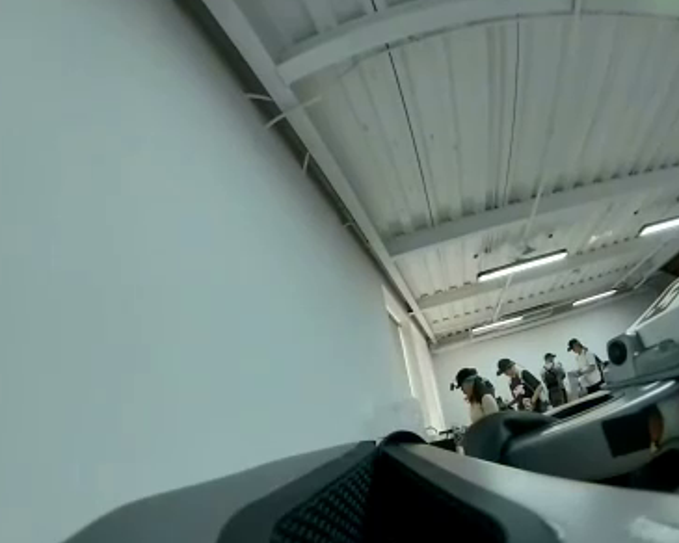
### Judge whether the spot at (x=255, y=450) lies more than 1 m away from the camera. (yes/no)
No

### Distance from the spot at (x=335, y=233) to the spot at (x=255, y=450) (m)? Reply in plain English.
Around 1.68 m.

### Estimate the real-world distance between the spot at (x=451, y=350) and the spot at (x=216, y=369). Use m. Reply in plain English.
4.10 m

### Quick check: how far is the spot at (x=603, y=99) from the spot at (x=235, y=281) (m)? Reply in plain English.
~2.70 m

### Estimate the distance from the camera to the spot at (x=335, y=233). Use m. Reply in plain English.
Close to 2.14 m.

